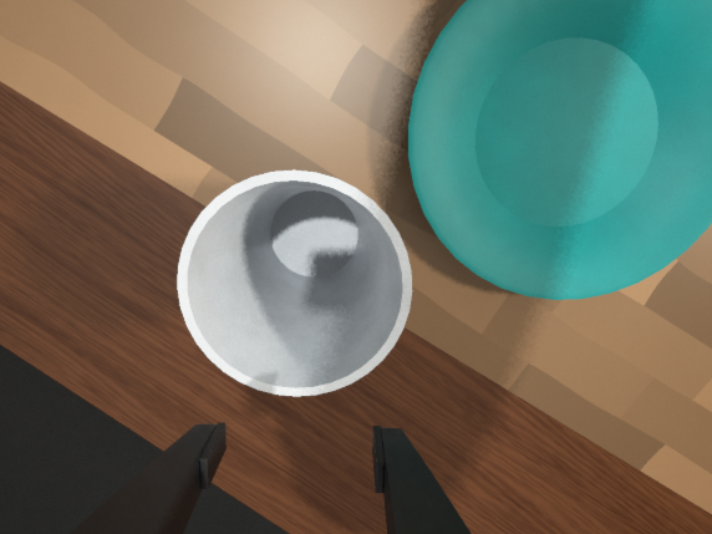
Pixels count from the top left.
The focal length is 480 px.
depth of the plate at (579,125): 236 millimeters
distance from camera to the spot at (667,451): 286 millimeters
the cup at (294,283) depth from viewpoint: 238 millimeters
